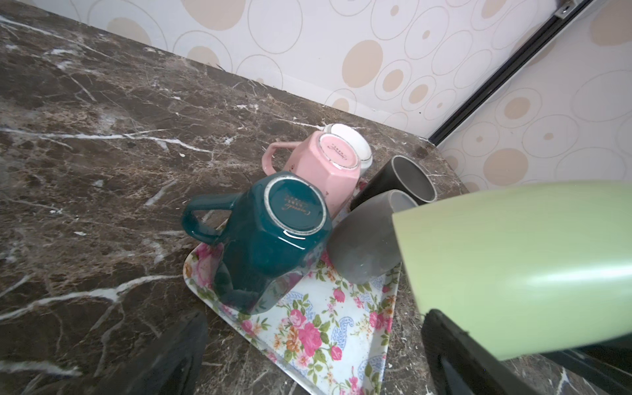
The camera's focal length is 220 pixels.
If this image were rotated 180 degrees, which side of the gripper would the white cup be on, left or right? left
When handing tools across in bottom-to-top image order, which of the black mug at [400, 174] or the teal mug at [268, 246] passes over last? the black mug
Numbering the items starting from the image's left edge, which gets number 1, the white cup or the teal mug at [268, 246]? the teal mug
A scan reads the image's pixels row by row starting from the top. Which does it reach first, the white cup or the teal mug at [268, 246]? the white cup
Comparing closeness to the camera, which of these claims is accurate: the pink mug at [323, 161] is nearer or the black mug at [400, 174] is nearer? the pink mug is nearer
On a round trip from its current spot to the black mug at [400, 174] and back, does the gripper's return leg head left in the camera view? yes
